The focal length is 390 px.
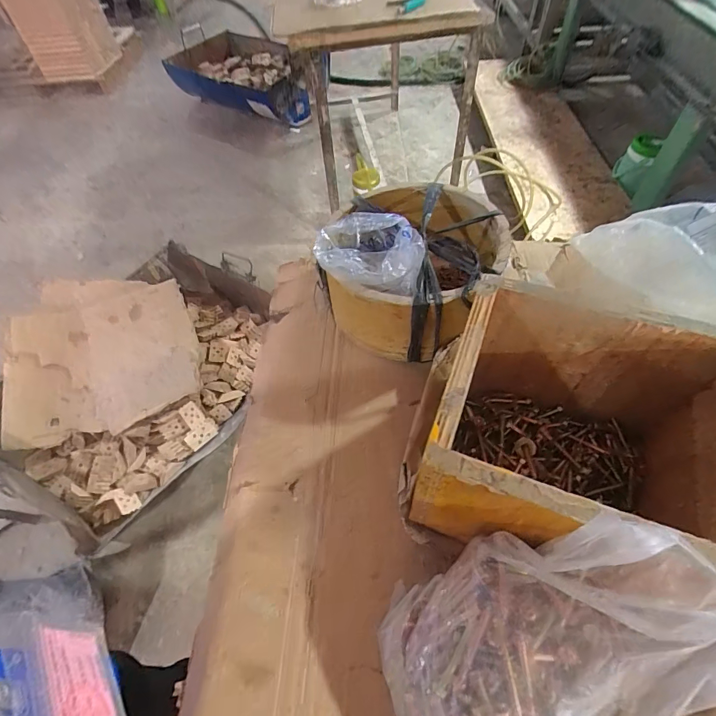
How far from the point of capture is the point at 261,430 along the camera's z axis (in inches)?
18.27

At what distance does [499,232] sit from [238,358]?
1100mm

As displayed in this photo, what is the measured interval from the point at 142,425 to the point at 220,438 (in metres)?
0.265

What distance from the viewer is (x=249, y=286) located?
4.912 feet

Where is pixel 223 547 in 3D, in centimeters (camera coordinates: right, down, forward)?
(-13.5, 19.0, 39.2)

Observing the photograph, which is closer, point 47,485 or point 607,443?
point 607,443

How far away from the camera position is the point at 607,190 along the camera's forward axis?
6.840 feet

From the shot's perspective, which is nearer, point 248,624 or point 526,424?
point 248,624

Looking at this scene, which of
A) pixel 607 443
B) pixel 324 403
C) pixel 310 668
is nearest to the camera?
pixel 310 668

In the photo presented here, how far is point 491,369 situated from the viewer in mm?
439

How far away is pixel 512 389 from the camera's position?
43.4 centimetres

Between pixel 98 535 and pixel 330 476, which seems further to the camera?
pixel 98 535

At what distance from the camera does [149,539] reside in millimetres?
1185

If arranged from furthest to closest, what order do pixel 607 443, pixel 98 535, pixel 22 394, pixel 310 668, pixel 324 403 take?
pixel 22 394 → pixel 98 535 → pixel 324 403 → pixel 607 443 → pixel 310 668

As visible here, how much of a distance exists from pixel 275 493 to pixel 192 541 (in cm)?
95.2

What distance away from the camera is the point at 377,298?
42.7cm

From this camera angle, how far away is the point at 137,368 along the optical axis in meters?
1.309

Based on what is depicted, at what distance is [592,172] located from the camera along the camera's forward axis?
2.169 meters

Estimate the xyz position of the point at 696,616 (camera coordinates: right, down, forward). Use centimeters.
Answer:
(16.1, 12.3, 18.6)

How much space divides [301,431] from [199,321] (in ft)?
3.825

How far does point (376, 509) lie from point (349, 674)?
0.438ft

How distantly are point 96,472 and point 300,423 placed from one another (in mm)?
1074

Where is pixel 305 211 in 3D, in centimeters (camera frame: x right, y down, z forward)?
(-30.6, -86.3, 230.0)
